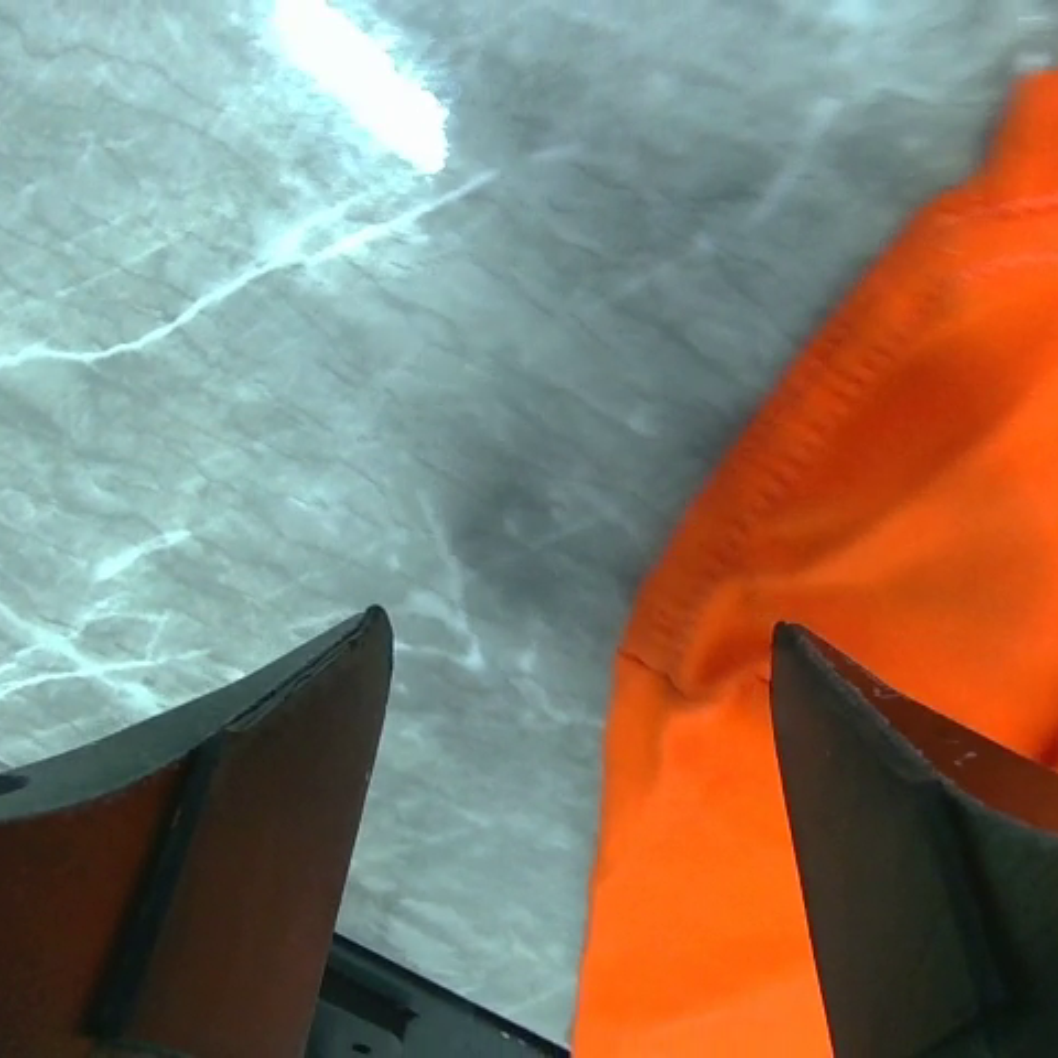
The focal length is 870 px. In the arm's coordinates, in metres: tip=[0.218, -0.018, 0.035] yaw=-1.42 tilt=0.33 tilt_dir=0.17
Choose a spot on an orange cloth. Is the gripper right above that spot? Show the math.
Orange cloth: at (1028, 483)
Spot straight below the gripper: (584, 550)
Gap right in the picture ≈ 0.081 m
Gap up in the picture ≈ 0.020 m
Picture right, in the arm's axes = (cos(yaw), sin(yaw)) = (cos(-1.42), sin(-1.42)) = (0.150, -0.989)
Picture up, in the arm's axes = (-sin(yaw), cos(yaw)) = (0.989, 0.150)
Move = gap right × picture right + gap up × picture up = 0.081 × (0.150, -0.989) + 0.020 × (0.989, 0.150) = (0.032, -0.077) m
New position = tip + move = (0.218, -0.018) + (0.032, -0.077) = (0.250, -0.095) m
Distance to move = √(0.032² + (-0.077)²) = 0.083 m
Lined up (within 0.02 m)? 0.083 ≥ 0.02, so no
